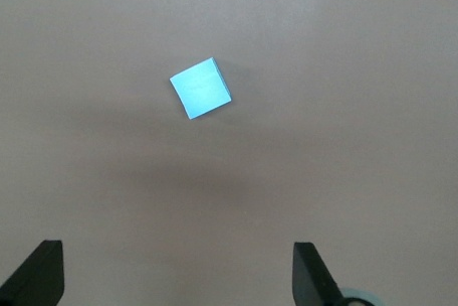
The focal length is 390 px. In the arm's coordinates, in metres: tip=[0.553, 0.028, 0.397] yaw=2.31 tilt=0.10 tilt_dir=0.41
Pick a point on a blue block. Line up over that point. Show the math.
Blue block: pixel (202, 90)
Spot straight below the gripper: (204, 100)
Error right in the image ≈ -0.003 m
Error up in the image ≈ 0.013 m
Image right, in the arm's axes = (cos(yaw), sin(yaw)) = (cos(2.31), sin(2.31)) = (-0.674, 0.739)
Image up, in the arm's axes = (-sin(yaw), cos(yaw)) = (-0.739, -0.674)
Move = error right × image right + error up × image up = -0.003 × (-0.674, 0.739) + 0.013 × (-0.739, -0.674) = (-0.008, -0.011) m
New position = tip + move = (0.553, 0.028) + (-0.008, -0.011) = (0.545, 0.017) m
Length of the move = √((-0.008)² + (-0.011)²) = 0.014 m
Already lined up (within 0.02 m)? 0.014 < 0.02, so yes
